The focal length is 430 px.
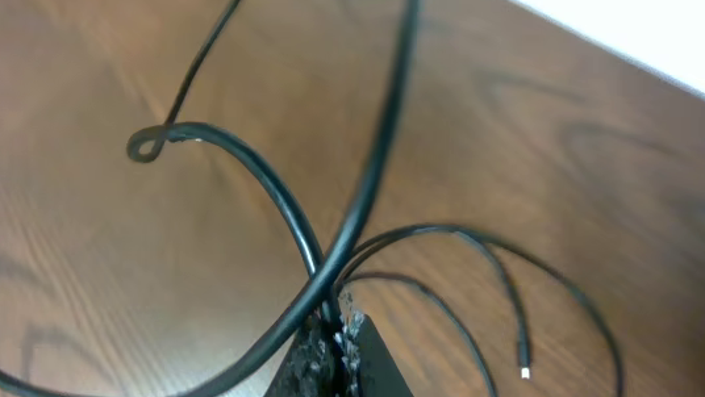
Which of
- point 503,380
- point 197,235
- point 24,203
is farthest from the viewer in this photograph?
point 24,203

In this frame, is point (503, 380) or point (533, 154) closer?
point (503, 380)

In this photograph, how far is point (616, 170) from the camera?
1.231ft

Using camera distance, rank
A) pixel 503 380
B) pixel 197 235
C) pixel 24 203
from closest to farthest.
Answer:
pixel 503 380, pixel 197 235, pixel 24 203

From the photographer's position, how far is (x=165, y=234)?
388 millimetres

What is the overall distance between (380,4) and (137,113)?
0.290 metres

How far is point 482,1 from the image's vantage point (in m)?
0.460

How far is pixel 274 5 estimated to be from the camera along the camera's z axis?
1.598 ft

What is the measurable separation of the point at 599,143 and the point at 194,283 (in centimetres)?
37.7

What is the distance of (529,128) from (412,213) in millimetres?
136

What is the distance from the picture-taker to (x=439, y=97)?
1.374 feet

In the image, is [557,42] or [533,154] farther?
[557,42]

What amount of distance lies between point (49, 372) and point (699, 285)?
0.529 meters

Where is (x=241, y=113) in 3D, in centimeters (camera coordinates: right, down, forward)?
(-11.4, -8.7, 43.3)

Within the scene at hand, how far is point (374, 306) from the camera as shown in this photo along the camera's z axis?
0.347 metres

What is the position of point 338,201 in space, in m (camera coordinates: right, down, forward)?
(-0.013, 0.003, 0.385)

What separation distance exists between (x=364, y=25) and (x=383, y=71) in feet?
0.216

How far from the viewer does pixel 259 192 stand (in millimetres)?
396

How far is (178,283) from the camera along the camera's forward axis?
14.52 inches

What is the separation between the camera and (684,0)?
0.352 m

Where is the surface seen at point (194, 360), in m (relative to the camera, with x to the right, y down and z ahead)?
(-0.130, 0.134, 0.341)
